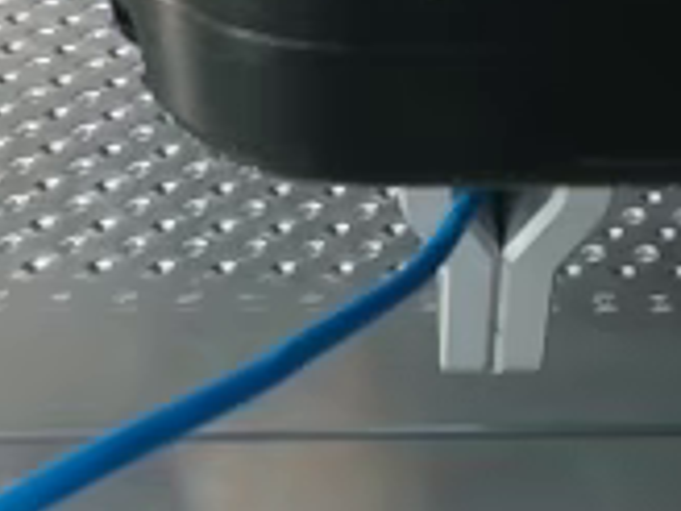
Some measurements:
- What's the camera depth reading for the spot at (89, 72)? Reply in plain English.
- Looks like 49.1 centimetres.
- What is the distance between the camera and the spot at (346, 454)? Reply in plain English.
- About 36.8 centimetres.
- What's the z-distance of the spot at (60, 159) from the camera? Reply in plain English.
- 45.2 centimetres or so.
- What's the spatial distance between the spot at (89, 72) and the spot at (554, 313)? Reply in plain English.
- It's about 20.3 centimetres.
